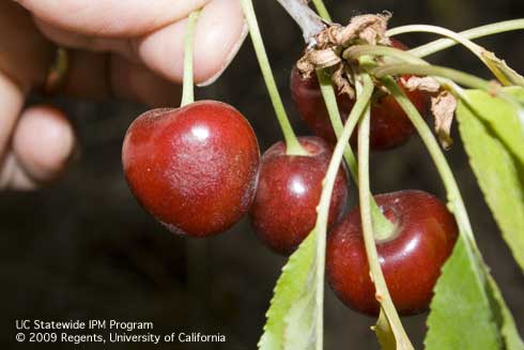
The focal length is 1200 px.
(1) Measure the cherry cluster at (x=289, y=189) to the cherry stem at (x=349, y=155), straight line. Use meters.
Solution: Roughly 0.014 meters.
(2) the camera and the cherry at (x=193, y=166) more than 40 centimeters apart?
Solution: No.
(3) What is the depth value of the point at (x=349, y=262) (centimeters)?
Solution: Roughly 20.2 centimeters.
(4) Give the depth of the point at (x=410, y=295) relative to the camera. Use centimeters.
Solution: Roughly 20.1 centimeters.
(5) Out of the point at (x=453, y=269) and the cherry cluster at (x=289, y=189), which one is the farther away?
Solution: The cherry cluster at (x=289, y=189).
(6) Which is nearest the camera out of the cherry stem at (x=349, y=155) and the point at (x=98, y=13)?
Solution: The cherry stem at (x=349, y=155).
